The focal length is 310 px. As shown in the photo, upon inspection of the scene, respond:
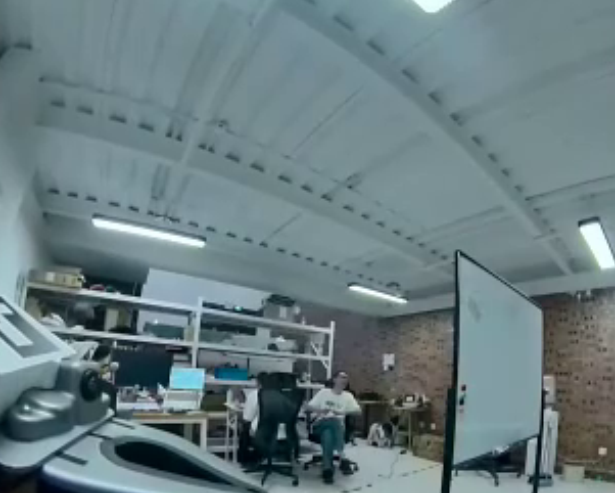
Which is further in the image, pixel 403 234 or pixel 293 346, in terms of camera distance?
pixel 293 346

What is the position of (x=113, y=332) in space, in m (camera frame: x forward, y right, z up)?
(3.281, -2.236, -0.823)

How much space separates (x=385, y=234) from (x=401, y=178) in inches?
36.54

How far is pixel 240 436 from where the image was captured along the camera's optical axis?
302.0 cm

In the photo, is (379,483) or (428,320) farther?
(428,320)

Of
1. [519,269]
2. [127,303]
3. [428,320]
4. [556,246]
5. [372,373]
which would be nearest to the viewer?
[556,246]

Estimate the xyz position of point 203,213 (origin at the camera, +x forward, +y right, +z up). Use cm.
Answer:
(385.1, -123.5, 41.5)

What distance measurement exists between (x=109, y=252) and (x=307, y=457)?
376.6cm

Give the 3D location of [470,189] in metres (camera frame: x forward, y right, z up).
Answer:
(2.688, 1.461, 0.601)

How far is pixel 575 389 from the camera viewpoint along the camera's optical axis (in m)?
2.64

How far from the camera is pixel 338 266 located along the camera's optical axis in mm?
4992

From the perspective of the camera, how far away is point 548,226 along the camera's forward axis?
2862 mm

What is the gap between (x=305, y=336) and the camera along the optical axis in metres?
4.93

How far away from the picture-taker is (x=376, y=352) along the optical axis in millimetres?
5214

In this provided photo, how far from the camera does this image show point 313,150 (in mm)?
2639

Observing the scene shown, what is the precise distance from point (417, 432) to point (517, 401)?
3.32 m

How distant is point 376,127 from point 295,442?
3.19 metres

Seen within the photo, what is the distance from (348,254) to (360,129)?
2372 millimetres

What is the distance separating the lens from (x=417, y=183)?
2.79 metres

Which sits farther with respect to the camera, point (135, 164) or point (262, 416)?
point (135, 164)

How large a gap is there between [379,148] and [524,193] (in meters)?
1.44

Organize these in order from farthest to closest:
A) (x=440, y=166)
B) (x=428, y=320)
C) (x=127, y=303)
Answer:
1. (x=428, y=320)
2. (x=127, y=303)
3. (x=440, y=166)

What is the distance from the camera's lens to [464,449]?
92.9 centimetres
